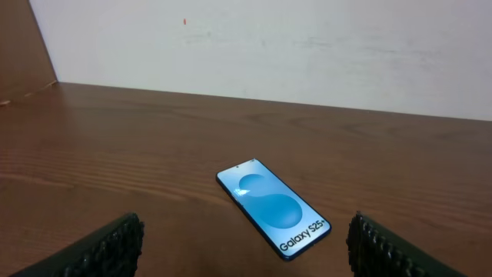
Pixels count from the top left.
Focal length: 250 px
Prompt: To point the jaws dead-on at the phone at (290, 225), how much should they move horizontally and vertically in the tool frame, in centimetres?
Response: It's 5.0 cm right and 14.3 cm down.

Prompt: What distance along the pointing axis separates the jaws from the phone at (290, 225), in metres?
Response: Roughly 0.143 m ahead of the tips.

